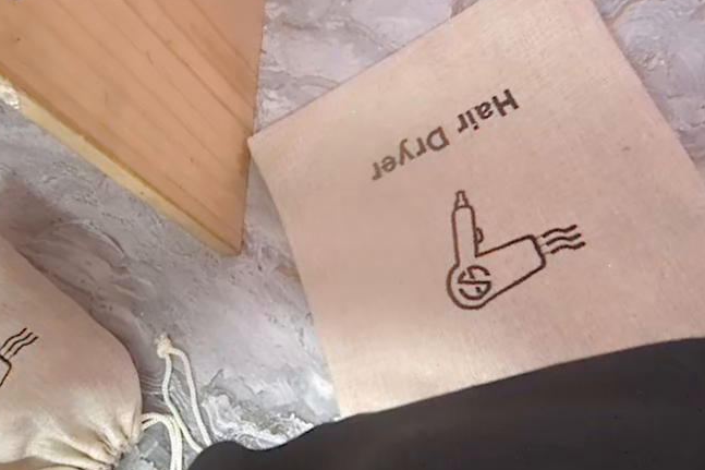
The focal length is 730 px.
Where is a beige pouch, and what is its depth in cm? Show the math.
Pixel: (506, 227)
Edge pixels: (323, 348), (677, 141)
Apparent span = √((677 − 323)² + (348 − 141)²) = 410 px
Physical span ≈ 20.7 cm
Distance = focal length × physical span ÷ apparent span = 730 × 20.7 ÷ 410 = 36.9 cm
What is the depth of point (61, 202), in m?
0.543
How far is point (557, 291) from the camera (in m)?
0.375
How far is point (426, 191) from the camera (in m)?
0.421
